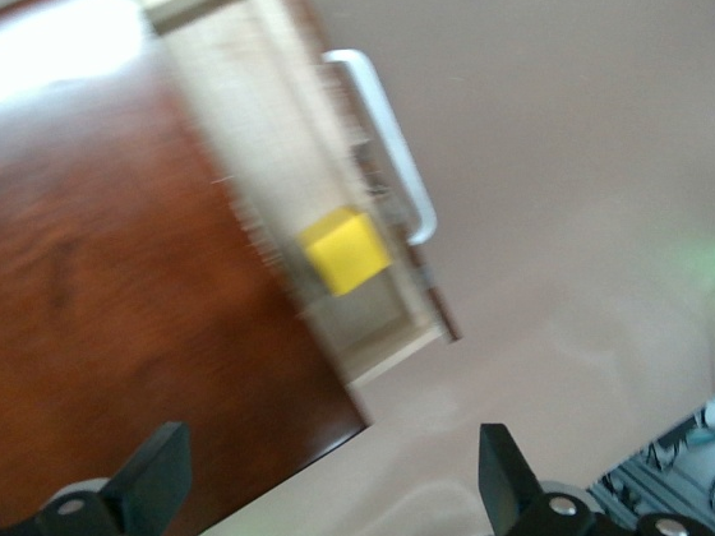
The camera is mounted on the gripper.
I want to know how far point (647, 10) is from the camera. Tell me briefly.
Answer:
Point (647, 10) is at a depth of 605 millimeters.
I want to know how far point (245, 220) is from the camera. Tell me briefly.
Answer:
Point (245, 220) is at a depth of 316 millimeters.
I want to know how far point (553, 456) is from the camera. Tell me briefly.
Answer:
Point (553, 456) is at a depth of 772 millimeters.
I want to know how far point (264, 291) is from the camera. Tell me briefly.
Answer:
Point (264, 291) is at a depth of 332 millimeters.
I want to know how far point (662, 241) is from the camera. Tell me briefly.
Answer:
Point (662, 241) is at a depth of 718 millimeters.
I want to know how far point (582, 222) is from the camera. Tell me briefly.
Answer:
Point (582, 222) is at a depth of 664 millimeters.
